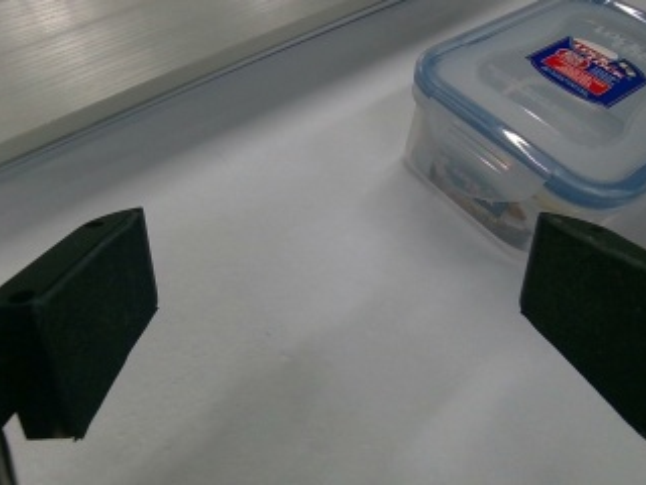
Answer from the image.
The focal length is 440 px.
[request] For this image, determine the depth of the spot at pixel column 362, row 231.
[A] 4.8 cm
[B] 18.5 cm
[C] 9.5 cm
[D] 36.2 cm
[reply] [B] 18.5 cm
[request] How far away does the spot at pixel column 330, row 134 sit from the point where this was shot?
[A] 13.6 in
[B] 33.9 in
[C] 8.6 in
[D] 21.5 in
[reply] [C] 8.6 in
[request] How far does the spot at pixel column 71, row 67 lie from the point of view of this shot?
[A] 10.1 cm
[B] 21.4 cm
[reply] [B] 21.4 cm
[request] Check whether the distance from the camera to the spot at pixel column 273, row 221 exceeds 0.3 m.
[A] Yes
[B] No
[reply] [B] No
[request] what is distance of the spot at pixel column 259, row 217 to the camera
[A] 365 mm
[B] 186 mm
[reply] [B] 186 mm
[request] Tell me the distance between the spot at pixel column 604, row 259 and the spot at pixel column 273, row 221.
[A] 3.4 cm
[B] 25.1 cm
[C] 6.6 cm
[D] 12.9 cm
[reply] [D] 12.9 cm
